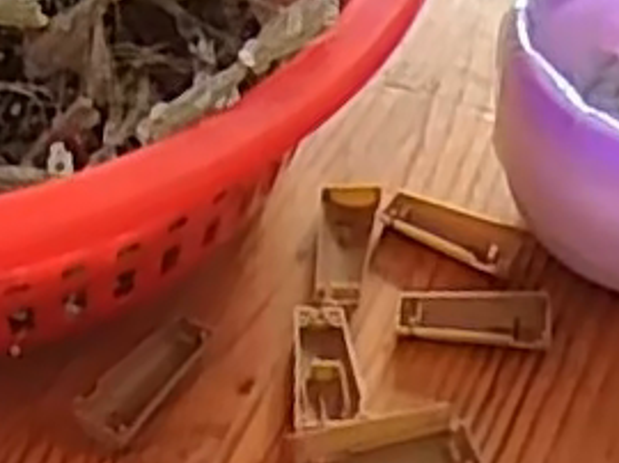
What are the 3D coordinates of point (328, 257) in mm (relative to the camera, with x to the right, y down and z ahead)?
(7, 9, 472)

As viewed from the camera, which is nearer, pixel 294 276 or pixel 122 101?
pixel 122 101

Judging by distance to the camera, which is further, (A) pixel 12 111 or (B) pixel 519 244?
(B) pixel 519 244

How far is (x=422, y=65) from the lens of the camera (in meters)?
0.530

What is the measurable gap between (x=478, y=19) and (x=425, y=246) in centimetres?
12.8

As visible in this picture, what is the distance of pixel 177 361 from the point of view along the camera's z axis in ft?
1.428

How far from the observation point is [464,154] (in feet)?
1.652

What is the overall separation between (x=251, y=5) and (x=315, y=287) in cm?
9.5

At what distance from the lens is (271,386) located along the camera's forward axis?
436 mm

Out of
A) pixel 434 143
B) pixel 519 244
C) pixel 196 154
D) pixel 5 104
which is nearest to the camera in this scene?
pixel 196 154

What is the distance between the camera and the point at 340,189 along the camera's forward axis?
47.6 centimetres

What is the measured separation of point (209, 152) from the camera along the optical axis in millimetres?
337

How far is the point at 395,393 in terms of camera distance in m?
0.429

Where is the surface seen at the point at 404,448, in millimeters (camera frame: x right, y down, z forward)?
(29, 65, 411)

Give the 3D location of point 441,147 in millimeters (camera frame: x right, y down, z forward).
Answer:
(49, -31, 506)

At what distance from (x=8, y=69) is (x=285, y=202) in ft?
0.370

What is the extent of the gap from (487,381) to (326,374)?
51mm

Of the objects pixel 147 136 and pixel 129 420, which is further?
pixel 129 420

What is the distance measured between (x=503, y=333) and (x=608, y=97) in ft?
0.299

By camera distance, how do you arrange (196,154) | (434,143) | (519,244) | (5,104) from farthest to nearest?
1. (434,143)
2. (519,244)
3. (5,104)
4. (196,154)

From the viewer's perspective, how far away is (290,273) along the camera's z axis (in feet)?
1.523

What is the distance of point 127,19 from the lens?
446 mm

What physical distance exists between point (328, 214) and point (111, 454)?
0.381 feet
